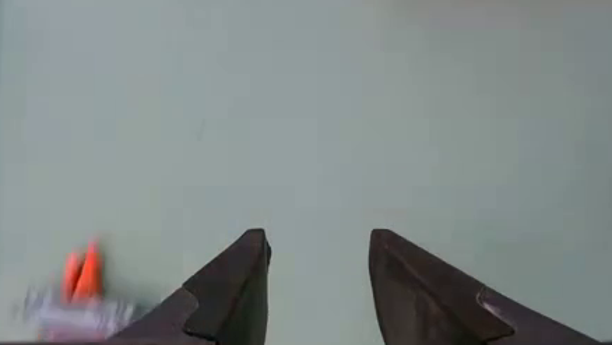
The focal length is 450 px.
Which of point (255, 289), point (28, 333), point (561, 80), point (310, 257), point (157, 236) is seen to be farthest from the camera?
point (28, 333)

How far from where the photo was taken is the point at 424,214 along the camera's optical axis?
0.600ft

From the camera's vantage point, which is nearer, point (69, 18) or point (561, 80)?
point (561, 80)

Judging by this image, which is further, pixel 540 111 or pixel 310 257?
pixel 310 257

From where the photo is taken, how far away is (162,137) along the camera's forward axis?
0.231 meters

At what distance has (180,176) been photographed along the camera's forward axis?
227 mm

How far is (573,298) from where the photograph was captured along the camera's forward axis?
0.164 metres

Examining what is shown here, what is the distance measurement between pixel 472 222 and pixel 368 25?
0.090m

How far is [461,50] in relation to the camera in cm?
17.8

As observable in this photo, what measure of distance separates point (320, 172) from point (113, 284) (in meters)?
0.135

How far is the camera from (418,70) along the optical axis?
0.184m

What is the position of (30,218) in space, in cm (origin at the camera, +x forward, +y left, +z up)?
(26.9, 17.1, -2.9)

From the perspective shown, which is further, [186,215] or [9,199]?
[9,199]

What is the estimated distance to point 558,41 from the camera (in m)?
0.166

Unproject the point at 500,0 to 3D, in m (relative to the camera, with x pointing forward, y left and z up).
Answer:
(0.173, -0.072, 0.064)

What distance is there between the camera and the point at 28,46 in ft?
0.890

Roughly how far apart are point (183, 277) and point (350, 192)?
0.320ft

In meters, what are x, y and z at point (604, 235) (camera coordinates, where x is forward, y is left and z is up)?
(0.161, -0.102, -0.022)

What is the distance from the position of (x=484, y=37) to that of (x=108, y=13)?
0.644 feet

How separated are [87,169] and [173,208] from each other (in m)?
0.065

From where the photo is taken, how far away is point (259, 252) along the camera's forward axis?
9.1 centimetres

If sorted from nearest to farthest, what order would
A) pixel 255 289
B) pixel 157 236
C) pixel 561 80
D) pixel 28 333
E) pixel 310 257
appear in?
pixel 255 289, pixel 561 80, pixel 310 257, pixel 157 236, pixel 28 333

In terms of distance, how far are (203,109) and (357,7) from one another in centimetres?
8.7
